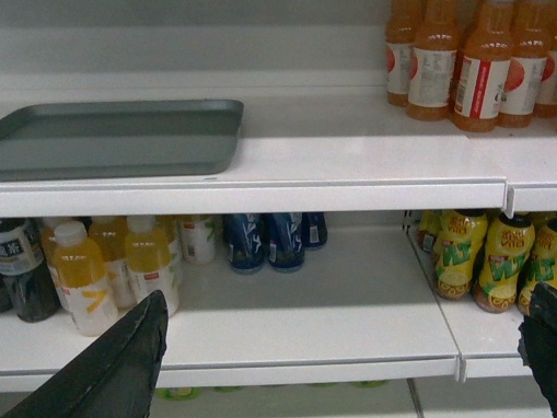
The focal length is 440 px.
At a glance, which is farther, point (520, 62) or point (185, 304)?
point (185, 304)

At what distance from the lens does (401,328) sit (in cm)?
70.0

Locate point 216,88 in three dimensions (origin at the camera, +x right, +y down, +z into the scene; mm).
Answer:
(-111, -218, 795)

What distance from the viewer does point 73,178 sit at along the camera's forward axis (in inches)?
20.23

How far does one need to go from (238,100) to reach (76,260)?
14.58 inches

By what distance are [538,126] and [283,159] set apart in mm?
414

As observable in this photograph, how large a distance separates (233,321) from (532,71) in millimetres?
593

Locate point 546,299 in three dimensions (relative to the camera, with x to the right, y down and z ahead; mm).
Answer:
(57, 19, 91)

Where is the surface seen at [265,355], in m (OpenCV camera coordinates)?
(-0.019, 0.220, 0.668)

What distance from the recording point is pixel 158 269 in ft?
2.246

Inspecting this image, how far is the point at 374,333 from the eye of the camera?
2.282ft

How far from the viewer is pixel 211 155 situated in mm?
558

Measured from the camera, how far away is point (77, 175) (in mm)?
510

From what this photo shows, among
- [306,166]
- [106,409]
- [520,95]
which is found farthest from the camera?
[520,95]

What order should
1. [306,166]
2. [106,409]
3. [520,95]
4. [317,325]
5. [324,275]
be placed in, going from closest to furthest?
1. [106,409]
2. [306,166]
3. [520,95]
4. [317,325]
5. [324,275]

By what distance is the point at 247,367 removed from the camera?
2.147ft

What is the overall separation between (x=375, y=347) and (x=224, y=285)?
0.958 feet

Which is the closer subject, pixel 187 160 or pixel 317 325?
pixel 187 160

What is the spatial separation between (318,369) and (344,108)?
0.417 metres

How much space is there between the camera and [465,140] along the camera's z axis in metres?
0.600

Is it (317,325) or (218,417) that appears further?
(218,417)

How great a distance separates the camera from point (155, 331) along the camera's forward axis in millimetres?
94

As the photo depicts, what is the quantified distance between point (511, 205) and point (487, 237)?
185 mm
